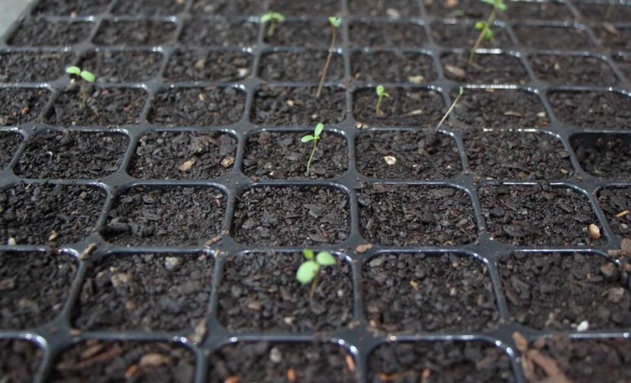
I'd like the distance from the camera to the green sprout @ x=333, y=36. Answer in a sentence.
From where the picture was taken, the green sprout @ x=333, y=36 is about 0.339 m away.
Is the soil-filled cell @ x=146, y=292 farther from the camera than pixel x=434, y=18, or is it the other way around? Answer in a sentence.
Comparing pixel x=434, y=18 and the soil-filled cell @ x=146, y=292, the more distant object is pixel x=434, y=18.
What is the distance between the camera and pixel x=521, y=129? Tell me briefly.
In camera coordinates, pixel x=521, y=129 has a depth of 0.306 m.
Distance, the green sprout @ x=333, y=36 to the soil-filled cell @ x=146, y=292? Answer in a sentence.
Between the green sprout @ x=333, y=36 and the soil-filled cell @ x=146, y=292, the distance is 0.140 m.
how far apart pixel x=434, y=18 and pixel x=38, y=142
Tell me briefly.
Pixel x=434, y=18 and pixel x=38, y=142 sit about 0.174 m from each other.
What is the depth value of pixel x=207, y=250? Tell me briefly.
Judging by eye, pixel x=207, y=250 is 0.257 m from the camera.
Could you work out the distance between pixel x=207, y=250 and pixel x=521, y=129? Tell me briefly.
The Euclidean distance from pixel x=207, y=250 to pixel x=521, y=129 measures 0.122 m.
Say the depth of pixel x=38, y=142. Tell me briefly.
The z-distance from the camera to pixel x=38, y=142 is 0.290 m.
